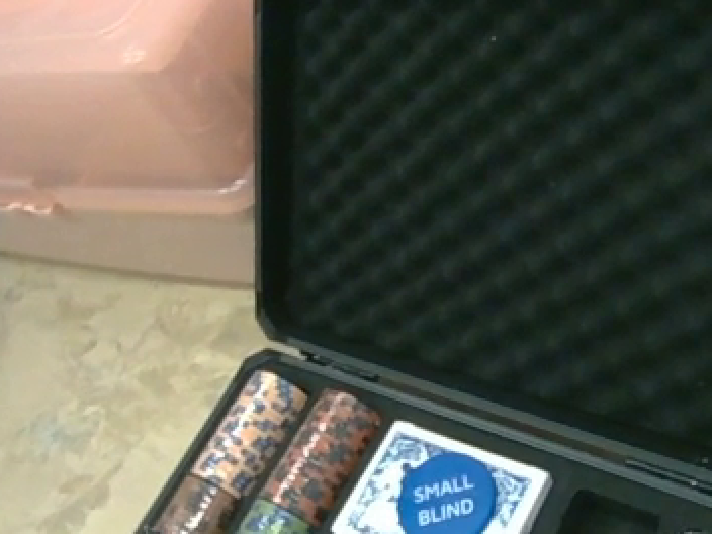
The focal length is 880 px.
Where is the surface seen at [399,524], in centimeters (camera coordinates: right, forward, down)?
(2.1, 40.5, 12.1)

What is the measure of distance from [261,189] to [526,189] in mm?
163

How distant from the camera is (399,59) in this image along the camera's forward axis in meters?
0.452

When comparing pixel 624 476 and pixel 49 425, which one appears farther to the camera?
pixel 49 425

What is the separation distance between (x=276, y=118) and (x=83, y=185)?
164 millimetres

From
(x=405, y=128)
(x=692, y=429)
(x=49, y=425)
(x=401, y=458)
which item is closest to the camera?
(x=692, y=429)

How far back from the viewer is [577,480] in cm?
38.8

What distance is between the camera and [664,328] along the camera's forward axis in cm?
38.1

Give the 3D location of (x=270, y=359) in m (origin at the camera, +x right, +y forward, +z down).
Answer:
(-0.049, 0.521, 0.054)

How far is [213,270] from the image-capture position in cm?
64.1

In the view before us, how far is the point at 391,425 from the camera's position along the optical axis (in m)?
0.453

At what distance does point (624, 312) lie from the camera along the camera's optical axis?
392 millimetres

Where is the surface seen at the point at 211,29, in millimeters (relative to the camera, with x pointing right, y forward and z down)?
(-77, 497, -129)

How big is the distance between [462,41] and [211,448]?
0.249 m

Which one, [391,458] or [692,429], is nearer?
[692,429]

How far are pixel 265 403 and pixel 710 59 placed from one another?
0.283m

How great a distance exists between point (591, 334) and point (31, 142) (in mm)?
380

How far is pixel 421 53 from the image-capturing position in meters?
0.440

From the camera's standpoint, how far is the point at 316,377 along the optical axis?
0.497 metres

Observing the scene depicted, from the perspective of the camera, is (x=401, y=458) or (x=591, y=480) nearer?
(x=591, y=480)

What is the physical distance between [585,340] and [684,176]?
9.0cm

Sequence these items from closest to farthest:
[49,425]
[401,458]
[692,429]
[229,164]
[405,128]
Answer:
[692,429]
[401,458]
[405,128]
[229,164]
[49,425]

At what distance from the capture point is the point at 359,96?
47.3 centimetres
